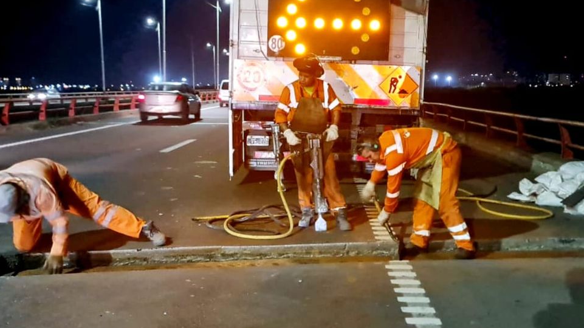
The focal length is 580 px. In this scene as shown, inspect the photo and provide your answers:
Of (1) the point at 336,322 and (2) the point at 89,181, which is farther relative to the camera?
(2) the point at 89,181

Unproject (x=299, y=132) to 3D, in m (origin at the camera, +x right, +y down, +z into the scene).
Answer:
(0.09, -0.37, 6.70)

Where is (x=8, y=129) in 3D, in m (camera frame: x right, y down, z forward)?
(-8.39, -1.04, 17.76)

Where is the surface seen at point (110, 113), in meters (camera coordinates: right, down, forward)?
(-8.25, -2.32, 27.08)

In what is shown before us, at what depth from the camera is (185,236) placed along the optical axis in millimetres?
6346

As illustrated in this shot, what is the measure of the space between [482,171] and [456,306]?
7.25m

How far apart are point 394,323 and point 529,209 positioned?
417 centimetres

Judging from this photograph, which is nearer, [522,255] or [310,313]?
[310,313]

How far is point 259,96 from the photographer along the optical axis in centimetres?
850

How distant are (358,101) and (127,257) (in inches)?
162

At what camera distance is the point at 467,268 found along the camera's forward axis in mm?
5545

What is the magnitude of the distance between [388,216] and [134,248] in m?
2.58

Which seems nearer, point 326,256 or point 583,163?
point 326,256

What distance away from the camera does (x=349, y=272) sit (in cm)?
544

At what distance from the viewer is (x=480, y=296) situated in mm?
4785

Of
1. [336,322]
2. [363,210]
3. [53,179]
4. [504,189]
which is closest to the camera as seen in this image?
[336,322]

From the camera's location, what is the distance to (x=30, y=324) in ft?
14.3

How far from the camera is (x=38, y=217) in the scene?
5.51m

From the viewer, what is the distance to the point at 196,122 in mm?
24303

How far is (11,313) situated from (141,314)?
97cm

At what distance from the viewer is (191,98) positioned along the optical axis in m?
25.4

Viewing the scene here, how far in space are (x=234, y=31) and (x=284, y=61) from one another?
85cm

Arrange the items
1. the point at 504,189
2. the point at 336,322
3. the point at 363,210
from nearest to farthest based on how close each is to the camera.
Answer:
the point at 336,322
the point at 363,210
the point at 504,189
